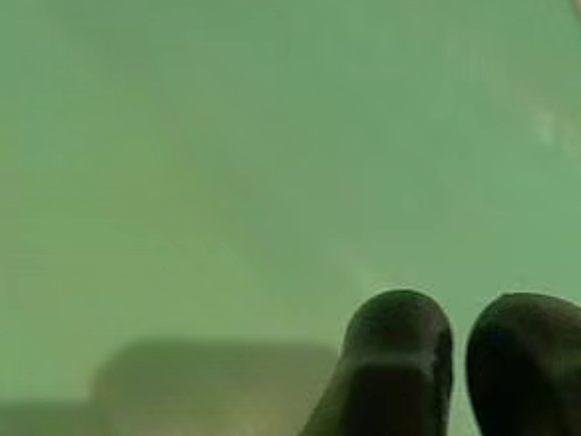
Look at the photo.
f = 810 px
[request] Distance from camera to pixel (28, 10): does it exceed 44 centimeters? True or false?
[reply] false
[request] Report the depth value at pixel (345, 166). No need to be exact.
[reply] 19 centimeters
[request] Which is at less depth: pixel (548, 235) or pixel (26, 52)?
[reply] pixel (548, 235)
